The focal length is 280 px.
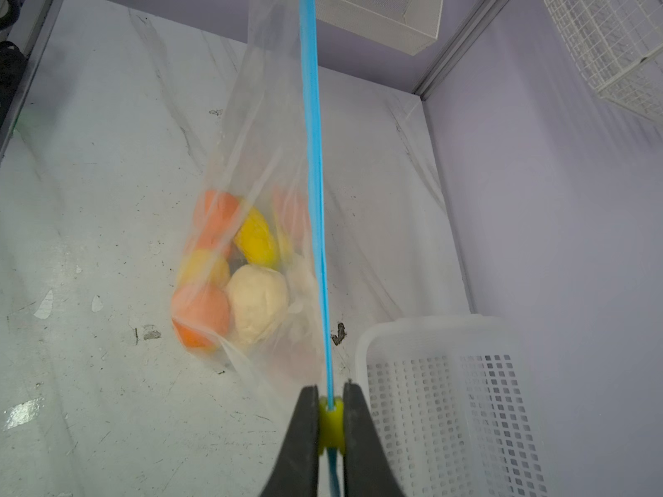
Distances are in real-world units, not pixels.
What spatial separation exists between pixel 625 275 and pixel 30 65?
32.96 inches

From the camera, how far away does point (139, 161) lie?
0.392 metres

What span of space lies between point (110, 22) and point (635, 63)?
0.680 m

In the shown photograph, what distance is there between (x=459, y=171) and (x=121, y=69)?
0.647 meters

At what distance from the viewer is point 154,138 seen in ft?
1.349

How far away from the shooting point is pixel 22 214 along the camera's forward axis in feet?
1.062

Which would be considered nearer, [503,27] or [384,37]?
[384,37]

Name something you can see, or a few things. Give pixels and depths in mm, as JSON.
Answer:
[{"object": "white perforated plastic basket", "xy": [451, 408], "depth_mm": 450}]

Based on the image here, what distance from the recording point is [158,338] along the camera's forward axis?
0.337 metres

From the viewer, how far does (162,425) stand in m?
0.314

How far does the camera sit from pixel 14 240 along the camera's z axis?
31.3 centimetres

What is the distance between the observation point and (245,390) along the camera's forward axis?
355 millimetres

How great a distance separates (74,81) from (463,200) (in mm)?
698

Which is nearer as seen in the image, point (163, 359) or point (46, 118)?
point (163, 359)

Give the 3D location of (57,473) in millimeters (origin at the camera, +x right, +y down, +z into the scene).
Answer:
(-266, 204, 273)

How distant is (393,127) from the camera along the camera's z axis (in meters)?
0.622

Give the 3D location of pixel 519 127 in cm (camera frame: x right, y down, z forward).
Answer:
(33.6, -20.3, 49.8)

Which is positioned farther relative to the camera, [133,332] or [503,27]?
[503,27]
